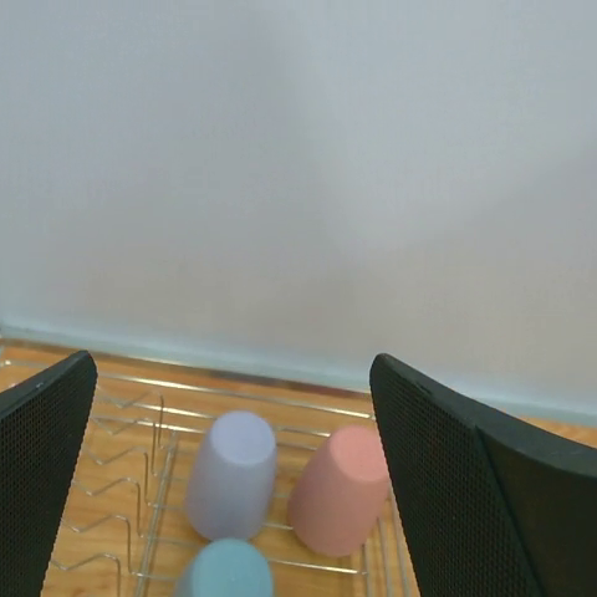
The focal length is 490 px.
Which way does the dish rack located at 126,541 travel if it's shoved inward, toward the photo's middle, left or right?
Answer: Right
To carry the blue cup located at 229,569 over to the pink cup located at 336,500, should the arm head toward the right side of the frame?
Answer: Yes
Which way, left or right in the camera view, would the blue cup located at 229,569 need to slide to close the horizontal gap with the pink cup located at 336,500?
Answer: Right
